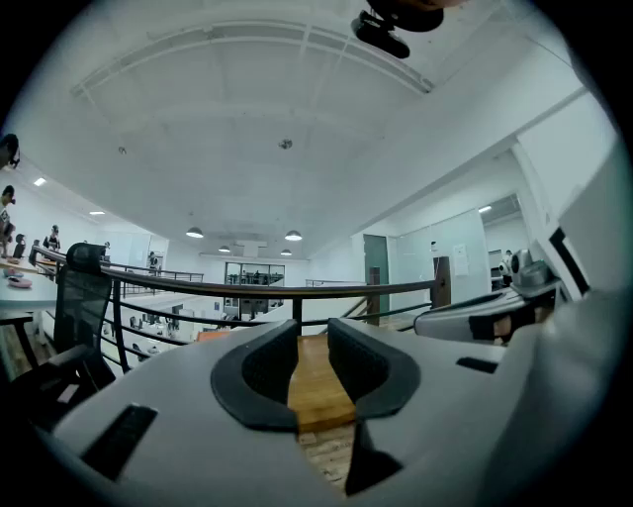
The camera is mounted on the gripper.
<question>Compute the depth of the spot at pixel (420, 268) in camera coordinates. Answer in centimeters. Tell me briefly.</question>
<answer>Roughly 350 cm from the viewpoint.</answer>
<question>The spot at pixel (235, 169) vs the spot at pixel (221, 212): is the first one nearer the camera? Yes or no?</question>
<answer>yes</answer>
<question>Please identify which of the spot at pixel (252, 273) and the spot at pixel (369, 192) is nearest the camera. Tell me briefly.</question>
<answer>The spot at pixel (369, 192), I think.</answer>
